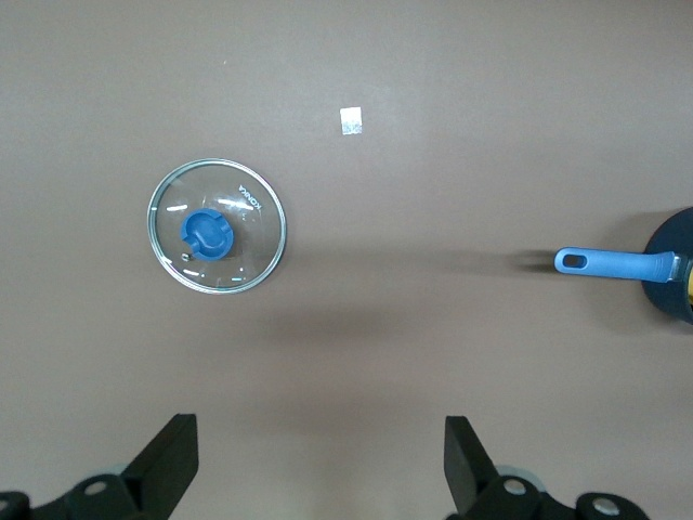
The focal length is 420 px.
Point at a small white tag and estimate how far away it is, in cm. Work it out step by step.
Location: (351, 121)
Edge pixels: (350, 107), (352, 134)
Span in the image = √((352 - 350)² + (134 - 107)²) = 27 px
True span ≈ 3.2 cm
Distance = focal length × true span / span in the image = 420 × 3.2 / 27 = 49.8 cm
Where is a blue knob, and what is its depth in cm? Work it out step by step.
Location: (217, 225)
Edge pixels: (192, 211), (222, 256)
Span in the image = √((222 - 192)² + (256 - 211)²) = 54 px
True span ≈ 6.4 cm
Distance = focal length × true span / span in the image = 420 × 6.4 / 54 = 49.8 cm
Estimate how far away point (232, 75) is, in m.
0.501
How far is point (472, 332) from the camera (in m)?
0.591
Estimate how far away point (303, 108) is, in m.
0.513
